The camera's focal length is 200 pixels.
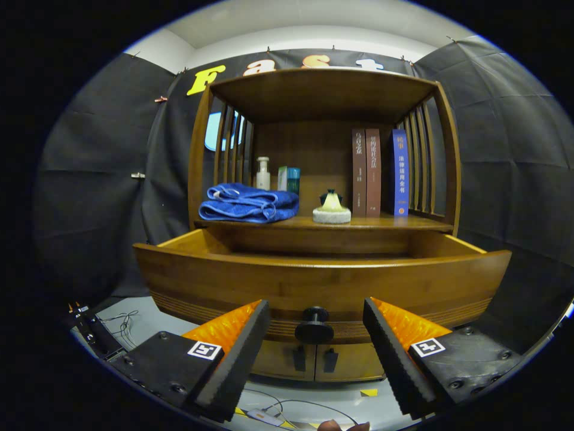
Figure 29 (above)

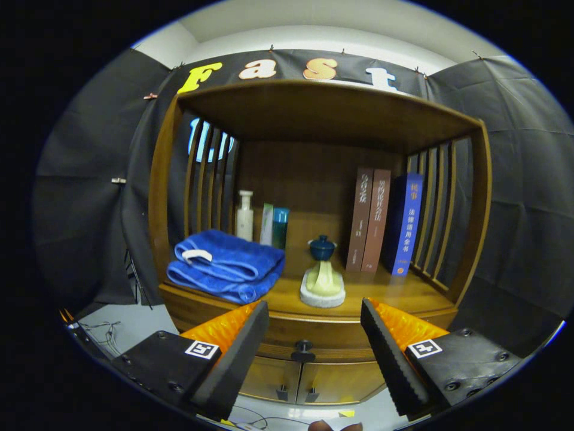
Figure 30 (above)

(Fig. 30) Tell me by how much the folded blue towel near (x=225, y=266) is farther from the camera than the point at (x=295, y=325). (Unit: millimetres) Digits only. 64
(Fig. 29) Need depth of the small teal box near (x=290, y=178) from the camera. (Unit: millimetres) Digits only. 559
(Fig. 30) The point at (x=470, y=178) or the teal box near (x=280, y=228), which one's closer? teal box near (x=280, y=228)
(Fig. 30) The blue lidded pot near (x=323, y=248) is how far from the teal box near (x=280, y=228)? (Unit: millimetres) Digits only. 118
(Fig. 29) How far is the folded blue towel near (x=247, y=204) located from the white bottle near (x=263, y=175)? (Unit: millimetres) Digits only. 240
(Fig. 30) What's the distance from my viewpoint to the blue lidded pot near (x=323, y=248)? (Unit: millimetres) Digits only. 460
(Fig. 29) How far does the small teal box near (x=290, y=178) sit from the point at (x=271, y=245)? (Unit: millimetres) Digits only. 233
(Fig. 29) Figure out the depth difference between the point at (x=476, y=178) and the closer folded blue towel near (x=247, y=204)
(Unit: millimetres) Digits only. 182
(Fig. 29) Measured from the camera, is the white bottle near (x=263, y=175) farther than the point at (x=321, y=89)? Yep.
